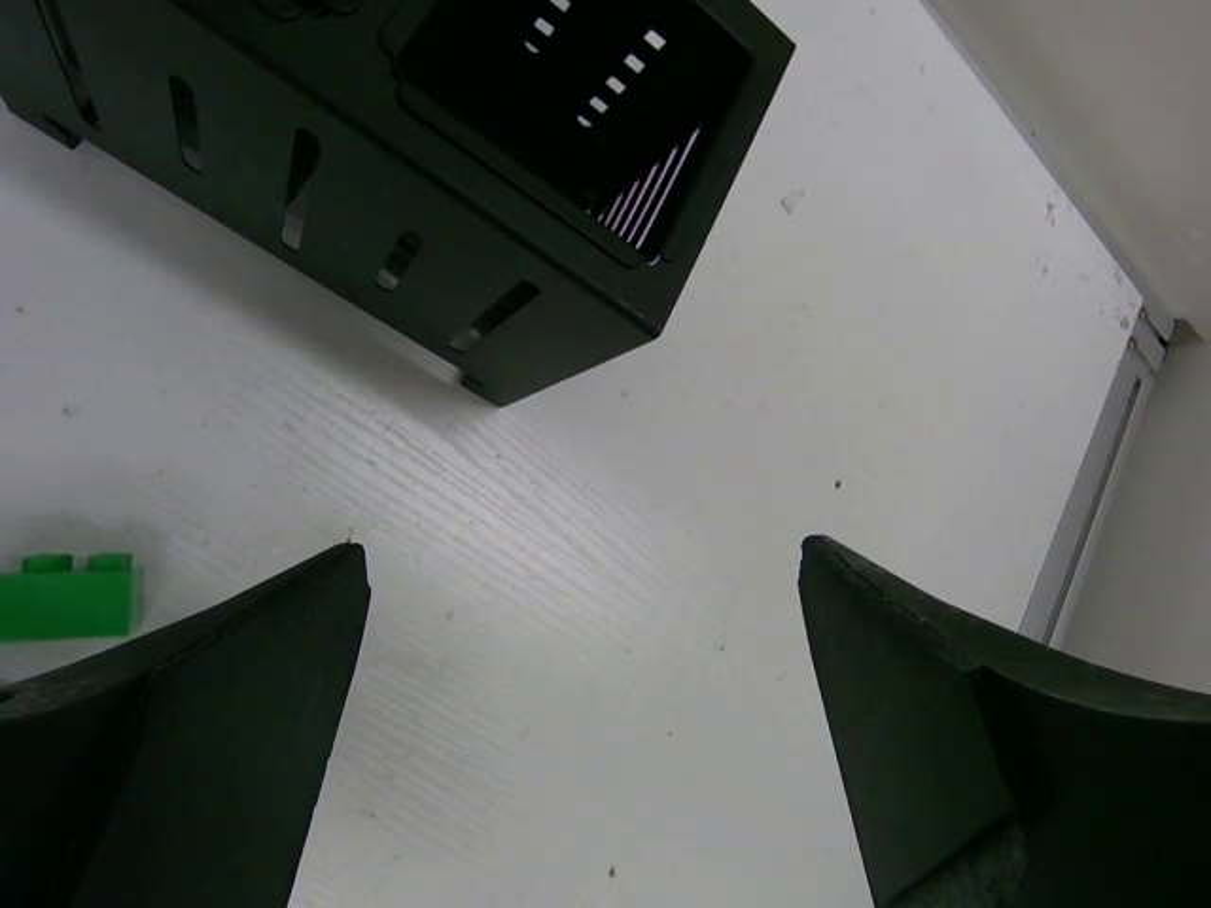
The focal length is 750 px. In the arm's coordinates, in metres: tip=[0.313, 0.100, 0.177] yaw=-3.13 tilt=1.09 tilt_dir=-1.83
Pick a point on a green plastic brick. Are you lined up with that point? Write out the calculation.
Green plastic brick: at (52, 600)
Spot straight below the gripper: (414, 564)
Error right in the image ~ -0.108 m
Error up in the image ~ -0.010 m
Image right, in the arm's axes = (cos(yaw), sin(yaw)) = (cos(-3.13), sin(-3.13)) = (-1.000, -0.012)
Image up, in the arm's axes = (-sin(yaw), cos(yaw)) = (0.012, -1.000)
Move = error right * image right + error up * image up = -0.108 * (-1.000, -0.012) + (-0.010) * (0.012, -1.000) = (0.108, 0.011) m
Target = tip + move = (0.313, 0.100) + (0.108, 0.011) = (0.421, 0.111) m
Distance to move = sqrt(0.108**2 + 0.011**2) = 0.109 m
Lined up (within 0.02 m)? 0.109 >= 0.02, so no
